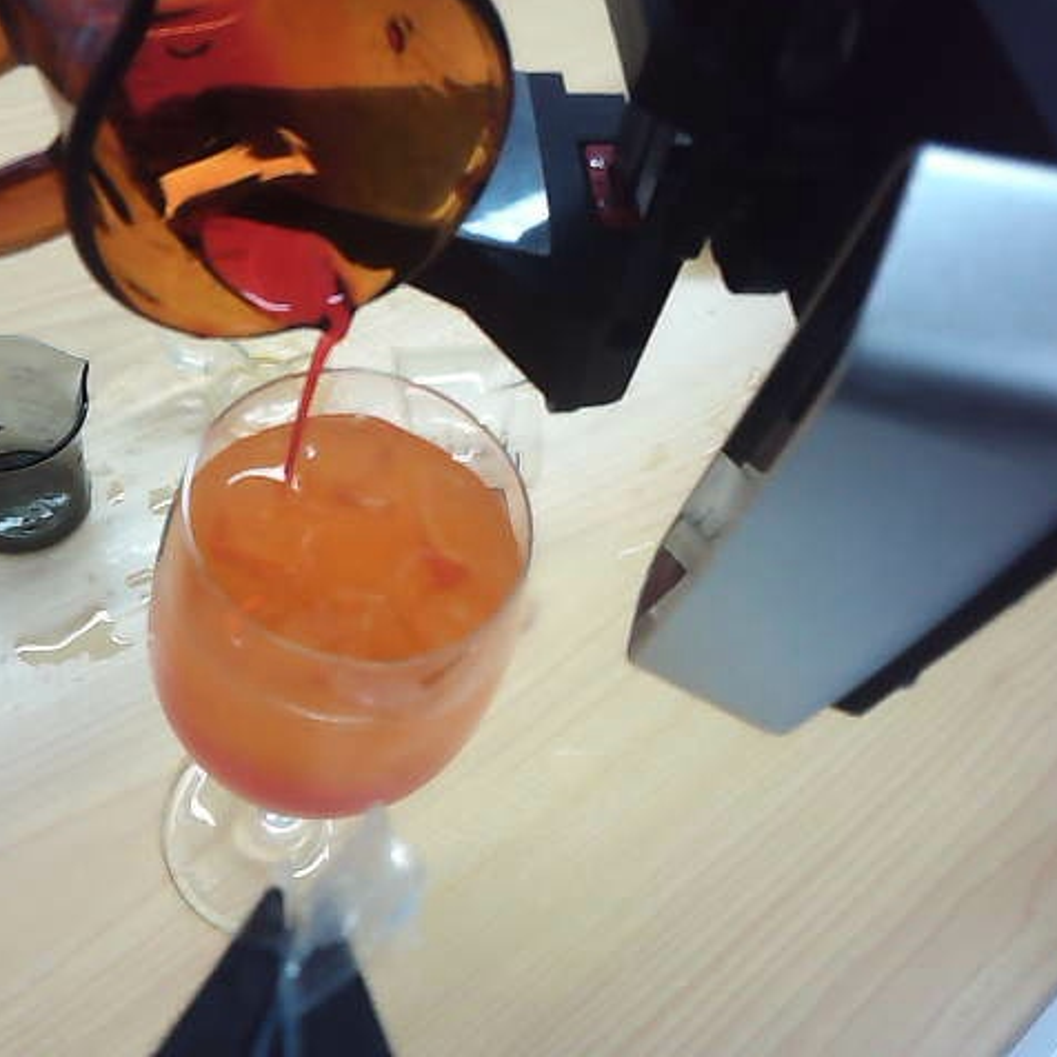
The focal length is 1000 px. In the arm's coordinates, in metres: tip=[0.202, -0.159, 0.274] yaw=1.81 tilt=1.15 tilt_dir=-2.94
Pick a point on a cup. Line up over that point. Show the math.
Cup: at (287, 147)
Spot straight below the gripper: below the picture
Error right in the picture ≈ -0.010 m
Error up in the picture ≈ 0.103 m
Picture right, in the arm's axes = (cos(yaw), sin(yaw)) = (cos(1.81), sin(1.81)) = (-0.237, 0.972)
Picture up, in the arm's axes = (-sin(yaw), cos(yaw)) = (-0.972, -0.237)
Move = error right * picture right + error up * picture up = -0.010 * (-0.237, 0.972) + 0.103 * (-0.972, -0.237) = (-0.098, -0.034) m
New position = tip + move = (0.202, -0.159) + (-0.098, -0.034) = (0.104, -0.193) m
Distance to move = sqrt((-0.098)^2 + (-0.034)^2) = 0.104 m
Lined up to begin with (within 0.02 m)? 0.104 >= 0.02, so no
